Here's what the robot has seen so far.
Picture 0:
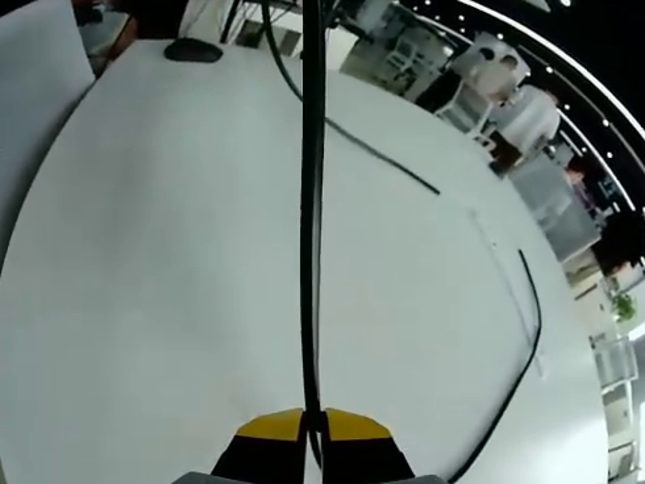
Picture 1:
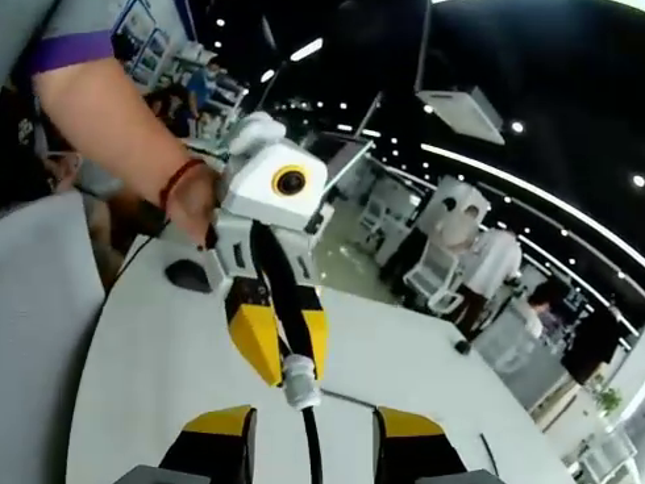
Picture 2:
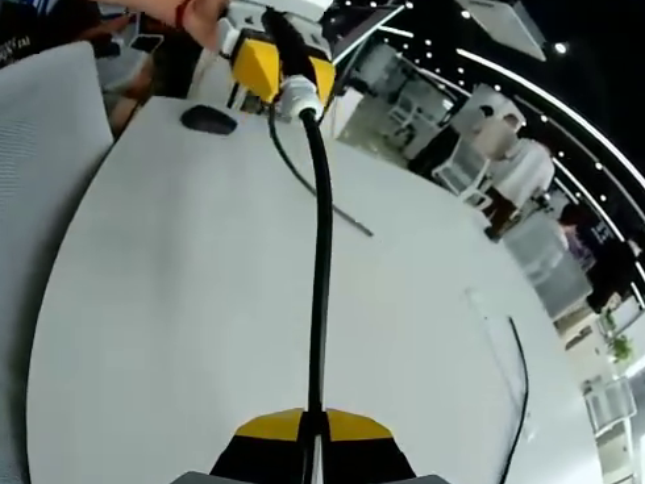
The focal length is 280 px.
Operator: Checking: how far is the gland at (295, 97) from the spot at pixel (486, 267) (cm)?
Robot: About 66.3 cm.
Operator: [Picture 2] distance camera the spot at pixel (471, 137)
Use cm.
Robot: About 254.4 cm.
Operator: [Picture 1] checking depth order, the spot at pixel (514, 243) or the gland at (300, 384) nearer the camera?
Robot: The gland at (300, 384).
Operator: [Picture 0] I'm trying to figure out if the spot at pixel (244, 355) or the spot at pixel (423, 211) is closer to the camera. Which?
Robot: The spot at pixel (244, 355).
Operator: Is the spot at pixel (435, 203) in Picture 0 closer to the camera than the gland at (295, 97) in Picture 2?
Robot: No.
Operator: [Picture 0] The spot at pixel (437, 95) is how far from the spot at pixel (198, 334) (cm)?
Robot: About 335.5 cm.
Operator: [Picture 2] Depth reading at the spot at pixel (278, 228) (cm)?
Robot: About 32.3 cm.
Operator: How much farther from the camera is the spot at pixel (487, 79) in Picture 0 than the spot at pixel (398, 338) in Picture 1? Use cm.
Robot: 145.6 cm.
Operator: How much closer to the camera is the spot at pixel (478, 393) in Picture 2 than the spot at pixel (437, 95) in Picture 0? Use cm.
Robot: 237.0 cm.
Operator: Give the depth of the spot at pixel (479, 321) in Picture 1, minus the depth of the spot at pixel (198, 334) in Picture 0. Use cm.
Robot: 234.2 cm.
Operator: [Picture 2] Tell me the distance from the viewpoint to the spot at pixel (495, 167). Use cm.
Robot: About 244.3 cm.
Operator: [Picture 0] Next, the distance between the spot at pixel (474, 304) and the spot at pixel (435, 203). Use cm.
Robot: About 15.6 cm.
